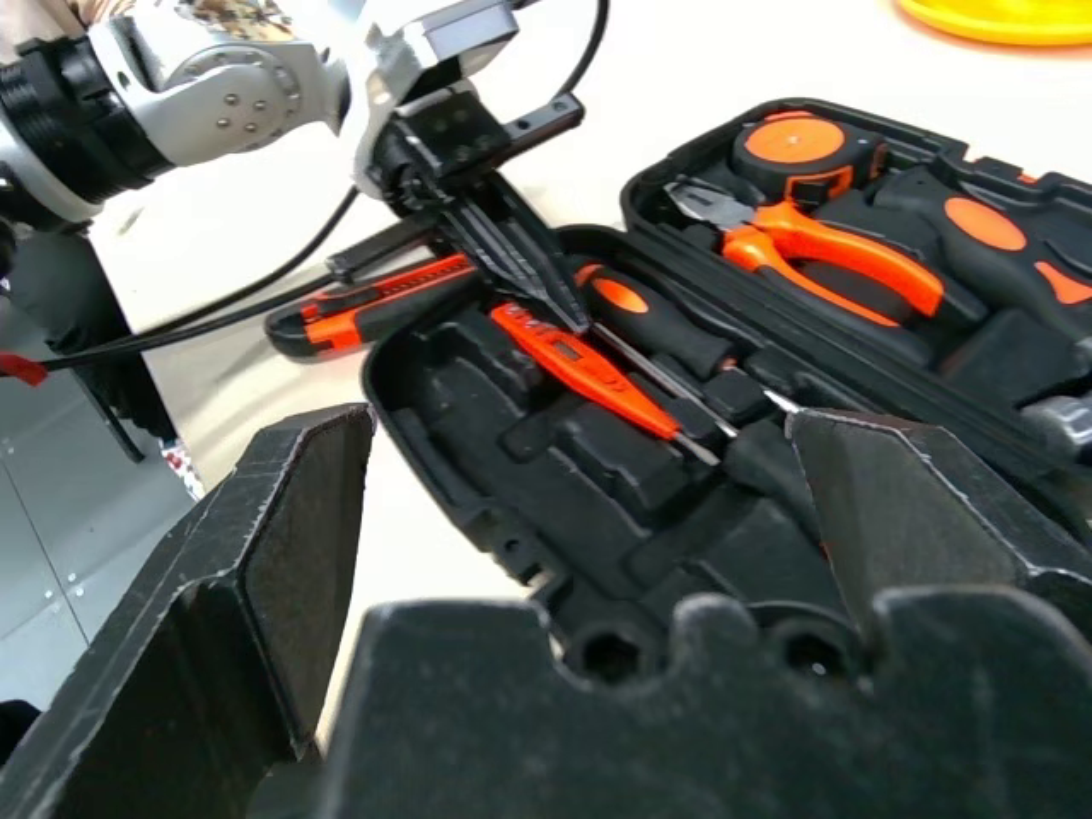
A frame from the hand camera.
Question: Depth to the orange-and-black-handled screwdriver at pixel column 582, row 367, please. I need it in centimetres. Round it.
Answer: 26

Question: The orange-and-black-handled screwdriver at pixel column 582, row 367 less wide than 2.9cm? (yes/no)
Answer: Yes.

